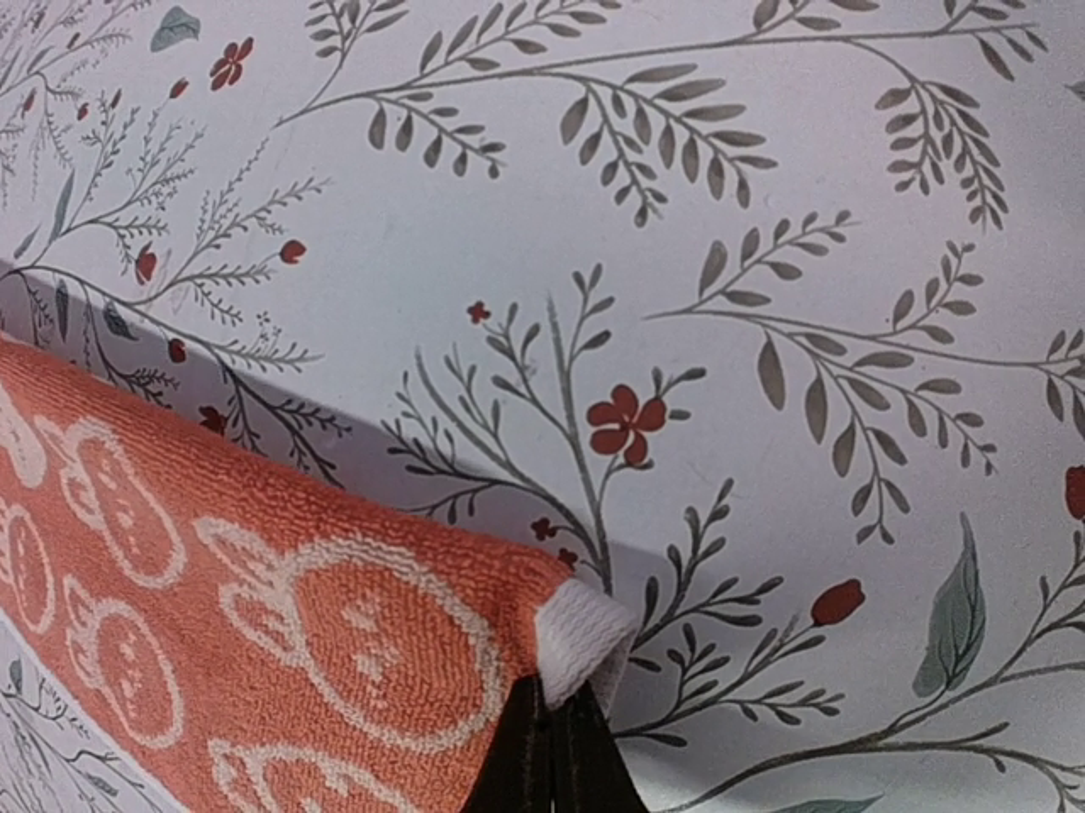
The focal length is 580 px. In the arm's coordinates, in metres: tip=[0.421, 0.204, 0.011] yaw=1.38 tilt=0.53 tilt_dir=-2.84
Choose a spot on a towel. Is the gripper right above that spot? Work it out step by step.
Towel: at (289, 644)
Where the gripper would land: (559, 687)
Offset right in the picture ≈ -0.056 m
Offset up in the picture ≈ 0.004 m
Picture right, in the arm's axes = (cos(yaw), sin(yaw)) = (cos(1.38), sin(1.38)) = (0.190, 0.982)
Picture up, in the arm's axes = (-sin(yaw), cos(yaw)) = (-0.982, 0.190)
Move = offset right · picture right + offset up · picture up = -0.056 · (0.190, 0.982) + 0.004 · (-0.982, 0.190) = (-0.015, -0.054) m
Target = tip + move = (0.421, 0.204) + (-0.015, -0.054) = (0.406, 0.150) m
Distance to move = √((-0.015)² + (-0.054)²) = 0.056 m
Lined up (within 0.02 m)? 0.056 ≥ 0.02, so no
